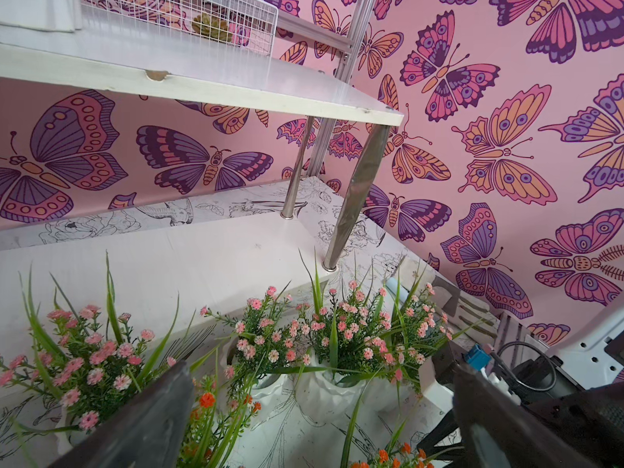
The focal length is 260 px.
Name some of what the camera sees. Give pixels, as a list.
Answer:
- orange plant (212, 405)

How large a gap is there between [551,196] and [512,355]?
0.338 meters

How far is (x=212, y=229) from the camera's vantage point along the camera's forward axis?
0.503 meters

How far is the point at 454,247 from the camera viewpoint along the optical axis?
71.2cm

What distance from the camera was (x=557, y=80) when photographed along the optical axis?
0.492 m

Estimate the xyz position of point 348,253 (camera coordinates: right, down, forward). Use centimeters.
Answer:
(9.5, 4.6, 67.7)

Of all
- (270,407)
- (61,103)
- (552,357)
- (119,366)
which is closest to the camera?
(119,366)

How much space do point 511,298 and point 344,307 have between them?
0.587m

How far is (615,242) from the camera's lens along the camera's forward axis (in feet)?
1.630

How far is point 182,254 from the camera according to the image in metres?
0.439

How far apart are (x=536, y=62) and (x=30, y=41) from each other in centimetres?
74.2

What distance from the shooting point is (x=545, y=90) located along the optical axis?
50.8 cm

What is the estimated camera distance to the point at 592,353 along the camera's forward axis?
1.117 ft

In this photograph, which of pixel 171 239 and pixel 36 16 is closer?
pixel 36 16

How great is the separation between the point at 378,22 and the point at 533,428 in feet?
2.852

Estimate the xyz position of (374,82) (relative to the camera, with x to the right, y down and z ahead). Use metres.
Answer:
(0.183, -0.414, 0.747)

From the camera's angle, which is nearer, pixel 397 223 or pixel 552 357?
pixel 552 357

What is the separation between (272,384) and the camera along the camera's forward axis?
309 mm
